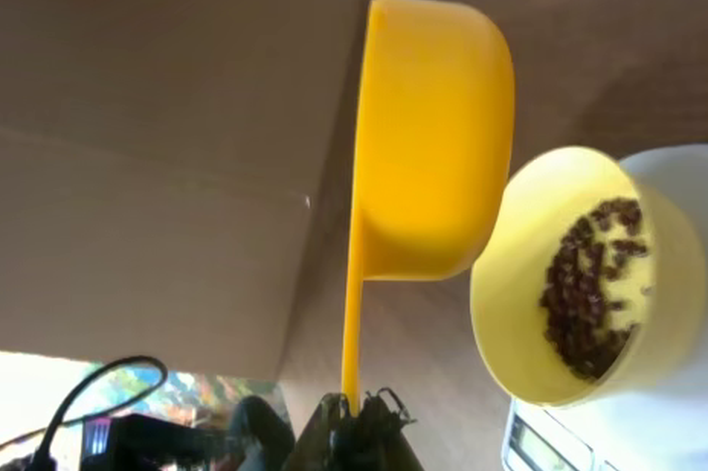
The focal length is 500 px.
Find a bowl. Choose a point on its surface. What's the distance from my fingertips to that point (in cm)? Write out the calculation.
Where the fingertips would meet: pixel (357, 420), depth ≈ 9.5 cm
Bowl: pixel (571, 177), depth ≈ 24.3 cm
Forward = object depth - fingertip depth = 24.3 - 9.5 = 14.8 cm
Right of the fingertips ≈ 10.5 cm
Down from the fingertips ≈ -6.5 cm
Distance = √(forward² + right² + down²) = √(14.8² + 10.5² + (-6.5)²) = 19.3 cm
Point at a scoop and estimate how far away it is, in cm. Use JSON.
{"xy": [435, 80], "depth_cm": 10.2}
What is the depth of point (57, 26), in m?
0.839
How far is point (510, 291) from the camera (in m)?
0.282
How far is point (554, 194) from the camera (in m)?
0.259
